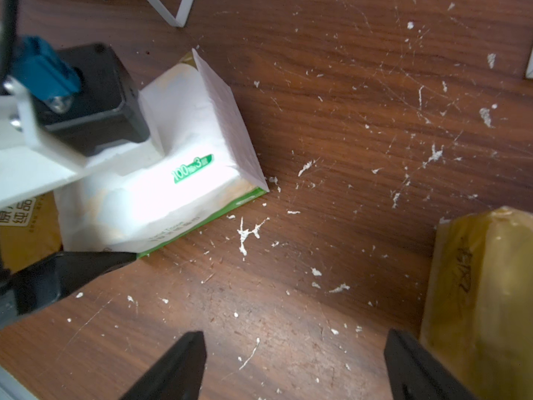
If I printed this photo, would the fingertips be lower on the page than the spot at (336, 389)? No
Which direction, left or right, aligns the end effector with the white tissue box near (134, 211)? Left
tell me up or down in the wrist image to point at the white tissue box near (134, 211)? Up
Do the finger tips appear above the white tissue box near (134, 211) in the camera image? No
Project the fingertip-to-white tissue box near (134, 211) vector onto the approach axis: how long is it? 7.3 centimeters
